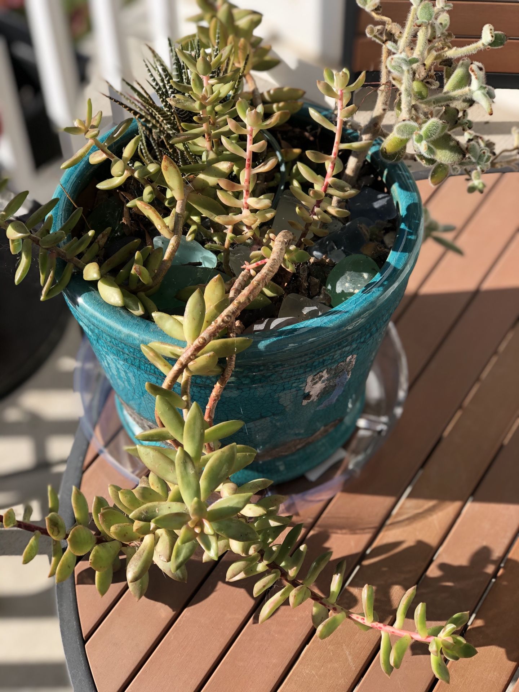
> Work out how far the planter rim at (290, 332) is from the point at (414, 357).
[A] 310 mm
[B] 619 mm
[A]
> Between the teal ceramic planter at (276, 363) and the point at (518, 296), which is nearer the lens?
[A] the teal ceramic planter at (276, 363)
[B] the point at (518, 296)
[A]
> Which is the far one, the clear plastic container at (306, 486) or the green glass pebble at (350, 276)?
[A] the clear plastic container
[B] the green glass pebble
[A]
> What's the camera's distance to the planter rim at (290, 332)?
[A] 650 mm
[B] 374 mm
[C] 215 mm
[A]
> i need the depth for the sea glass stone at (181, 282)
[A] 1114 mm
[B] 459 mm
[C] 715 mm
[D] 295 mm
[C]
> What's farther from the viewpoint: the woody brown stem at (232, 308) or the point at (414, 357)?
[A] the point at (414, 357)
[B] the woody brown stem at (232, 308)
[A]
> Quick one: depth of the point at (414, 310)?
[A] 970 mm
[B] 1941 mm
[A]
